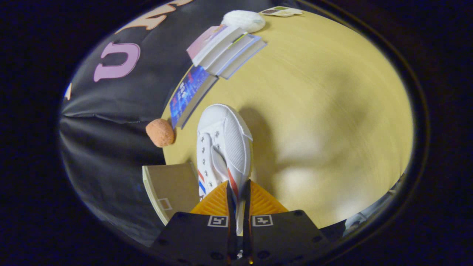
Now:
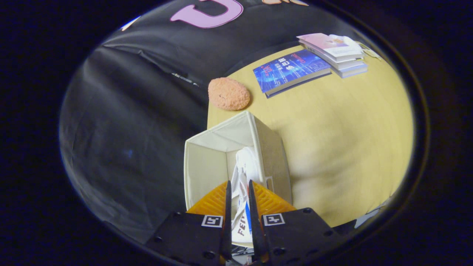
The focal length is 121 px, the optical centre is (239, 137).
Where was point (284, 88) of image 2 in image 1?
[187, 117]
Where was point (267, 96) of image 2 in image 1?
[181, 127]
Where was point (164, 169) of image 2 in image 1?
hidden
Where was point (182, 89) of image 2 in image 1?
[139, 132]
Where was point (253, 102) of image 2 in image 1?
[177, 134]
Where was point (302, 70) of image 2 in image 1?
[189, 94]
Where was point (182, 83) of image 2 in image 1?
[138, 126]
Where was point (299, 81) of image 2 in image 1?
[193, 106]
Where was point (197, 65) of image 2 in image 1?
[139, 108]
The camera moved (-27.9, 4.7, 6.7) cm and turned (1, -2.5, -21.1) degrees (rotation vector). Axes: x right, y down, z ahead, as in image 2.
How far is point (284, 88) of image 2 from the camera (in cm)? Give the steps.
Match in image 1: (187, 117)
Lens distortion: too large to triangulate
Depth ≈ 34.7 cm
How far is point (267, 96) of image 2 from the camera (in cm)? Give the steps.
Match in image 1: (181, 127)
Lens distortion: too large to triangulate
Depth ≈ 38.6 cm
